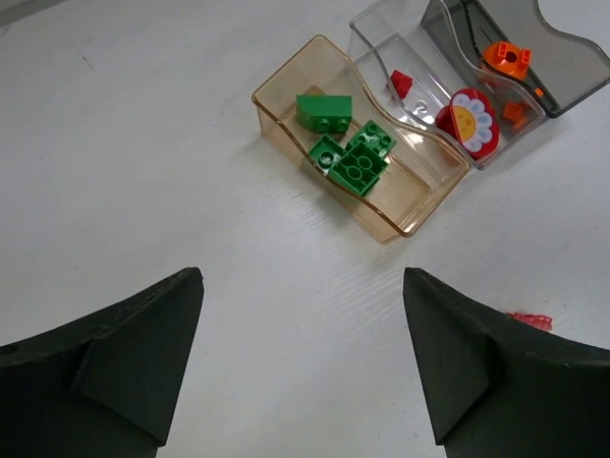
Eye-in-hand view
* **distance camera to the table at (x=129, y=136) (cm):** 35.7
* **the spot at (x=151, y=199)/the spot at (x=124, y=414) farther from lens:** spot at (x=151, y=199)
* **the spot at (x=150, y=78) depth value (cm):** 36.9
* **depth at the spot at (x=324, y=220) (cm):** 35.3
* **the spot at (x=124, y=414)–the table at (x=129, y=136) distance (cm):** 31.4
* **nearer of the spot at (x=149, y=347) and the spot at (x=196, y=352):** spot at (x=149, y=347)
